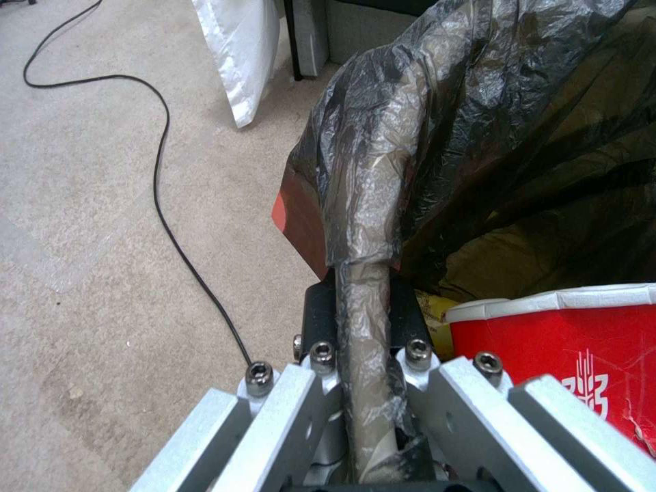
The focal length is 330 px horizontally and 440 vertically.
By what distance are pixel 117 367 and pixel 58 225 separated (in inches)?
13.81

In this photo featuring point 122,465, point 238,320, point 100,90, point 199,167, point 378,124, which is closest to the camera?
point 378,124

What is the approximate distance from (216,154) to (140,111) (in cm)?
30.5

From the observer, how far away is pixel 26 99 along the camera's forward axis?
1000 mm

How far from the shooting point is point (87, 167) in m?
0.81

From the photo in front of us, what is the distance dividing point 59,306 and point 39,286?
7.1 centimetres

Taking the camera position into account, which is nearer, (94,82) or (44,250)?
(44,250)

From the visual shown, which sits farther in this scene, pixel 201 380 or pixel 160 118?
pixel 160 118

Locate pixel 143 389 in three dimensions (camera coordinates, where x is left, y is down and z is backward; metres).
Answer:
(0.285, 0.167, -0.520)

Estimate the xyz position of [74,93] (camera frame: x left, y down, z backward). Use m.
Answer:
(0.753, -0.348, -0.996)

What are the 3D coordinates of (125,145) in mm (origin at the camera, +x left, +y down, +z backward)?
(509, -195, -846)

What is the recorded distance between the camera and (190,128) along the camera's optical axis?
2.830ft

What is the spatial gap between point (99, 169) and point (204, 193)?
0.969ft

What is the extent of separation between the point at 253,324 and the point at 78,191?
0.53 meters

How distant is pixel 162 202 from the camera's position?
2.394 feet

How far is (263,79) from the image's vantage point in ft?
2.67

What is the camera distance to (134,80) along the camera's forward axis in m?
1.01

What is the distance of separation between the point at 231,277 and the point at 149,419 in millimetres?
215

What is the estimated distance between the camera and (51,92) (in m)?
1.01

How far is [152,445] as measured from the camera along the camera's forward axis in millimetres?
478

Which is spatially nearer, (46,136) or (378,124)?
(378,124)

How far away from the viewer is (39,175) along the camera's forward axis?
80.9cm

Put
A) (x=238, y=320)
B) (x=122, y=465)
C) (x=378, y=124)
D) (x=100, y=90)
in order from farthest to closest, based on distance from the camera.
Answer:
(x=100, y=90) > (x=238, y=320) > (x=122, y=465) > (x=378, y=124)
